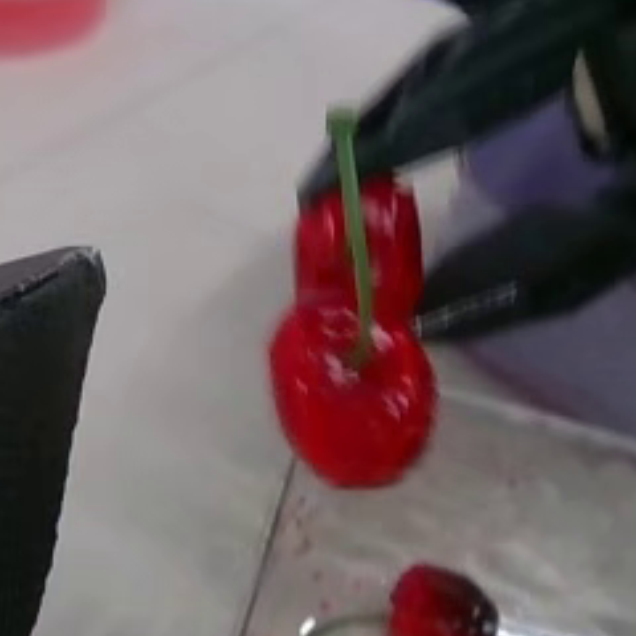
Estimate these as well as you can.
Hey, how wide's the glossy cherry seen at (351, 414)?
2.5 cm.
